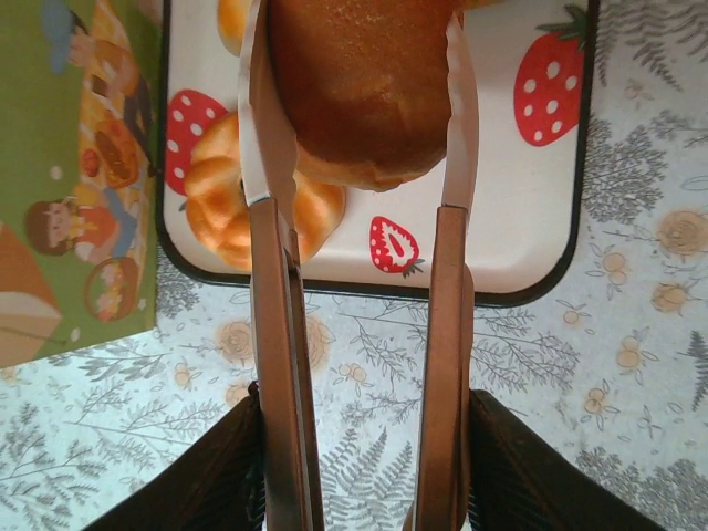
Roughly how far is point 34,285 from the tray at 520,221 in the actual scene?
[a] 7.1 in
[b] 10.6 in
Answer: [b] 10.6 in
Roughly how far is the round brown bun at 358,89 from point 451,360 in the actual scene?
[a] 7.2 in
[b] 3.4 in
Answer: [b] 3.4 in
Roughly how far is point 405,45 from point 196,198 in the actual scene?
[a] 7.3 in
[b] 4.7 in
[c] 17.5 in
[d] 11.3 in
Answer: [a] 7.3 in
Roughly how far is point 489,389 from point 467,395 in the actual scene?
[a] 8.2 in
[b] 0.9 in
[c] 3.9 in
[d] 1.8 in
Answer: [a] 8.2 in
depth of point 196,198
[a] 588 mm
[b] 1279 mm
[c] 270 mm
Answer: [c] 270 mm
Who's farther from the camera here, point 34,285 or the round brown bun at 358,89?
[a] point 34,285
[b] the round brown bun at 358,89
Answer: [a] point 34,285
